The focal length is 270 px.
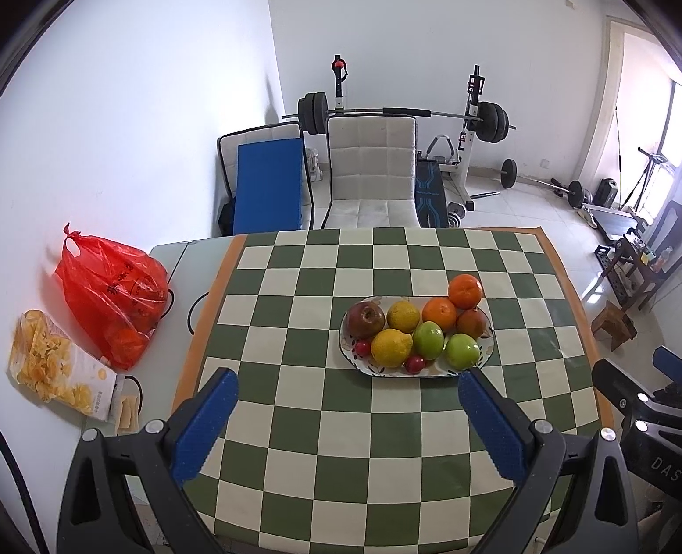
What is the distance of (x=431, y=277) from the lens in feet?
1.762

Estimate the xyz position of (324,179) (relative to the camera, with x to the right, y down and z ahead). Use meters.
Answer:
(-0.147, -0.856, 2.239)

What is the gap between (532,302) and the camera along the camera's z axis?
0.473 metres

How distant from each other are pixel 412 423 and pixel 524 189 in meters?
2.626

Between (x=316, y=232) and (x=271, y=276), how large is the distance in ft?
0.533

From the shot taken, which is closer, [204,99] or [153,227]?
[153,227]

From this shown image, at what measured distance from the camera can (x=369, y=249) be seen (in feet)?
1.977

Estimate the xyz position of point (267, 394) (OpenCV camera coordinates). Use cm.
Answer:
(-12.3, 19.3, 40.5)

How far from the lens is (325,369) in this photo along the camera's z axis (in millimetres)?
428

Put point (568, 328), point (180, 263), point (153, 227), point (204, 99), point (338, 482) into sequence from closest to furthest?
point (338, 482) < point (568, 328) < point (180, 263) < point (153, 227) < point (204, 99)

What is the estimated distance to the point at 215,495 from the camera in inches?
11.26

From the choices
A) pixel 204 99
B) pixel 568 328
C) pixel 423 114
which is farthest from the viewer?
pixel 423 114

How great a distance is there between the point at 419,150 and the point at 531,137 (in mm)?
1143

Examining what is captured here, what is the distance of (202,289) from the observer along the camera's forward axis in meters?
0.567

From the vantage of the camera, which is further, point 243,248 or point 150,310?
point 243,248

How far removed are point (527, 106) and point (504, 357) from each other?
242.3 cm

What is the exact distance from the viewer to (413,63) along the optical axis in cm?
150.5

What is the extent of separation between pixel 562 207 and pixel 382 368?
2710 millimetres

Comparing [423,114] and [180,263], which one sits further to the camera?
[423,114]

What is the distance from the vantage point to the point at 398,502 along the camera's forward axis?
277mm

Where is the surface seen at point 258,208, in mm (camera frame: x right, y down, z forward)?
(-341, -285, 1049)

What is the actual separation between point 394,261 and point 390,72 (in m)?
1.856

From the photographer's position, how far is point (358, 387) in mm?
404
